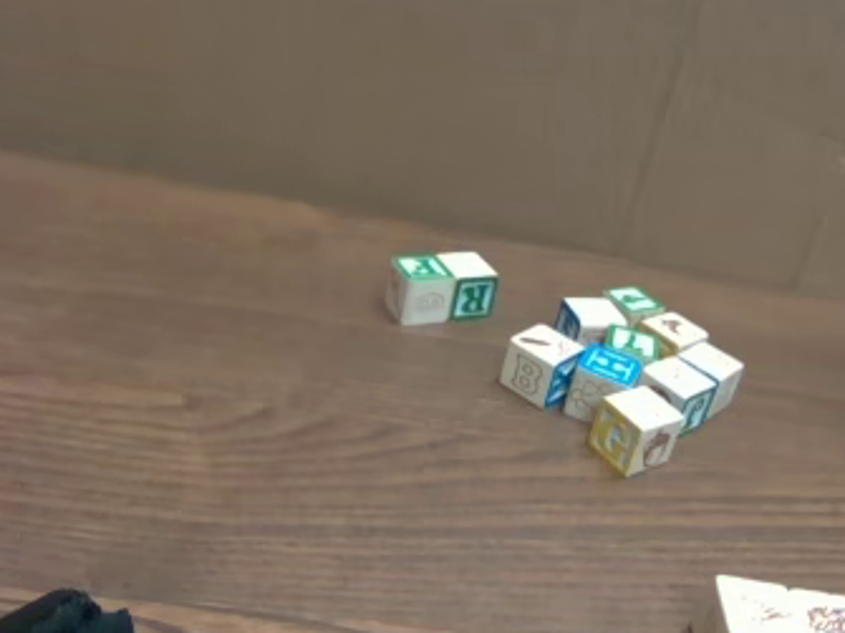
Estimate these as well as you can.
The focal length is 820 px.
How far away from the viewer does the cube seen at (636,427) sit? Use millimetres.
Around 392mm.
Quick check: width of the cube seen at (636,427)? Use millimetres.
46mm wide.
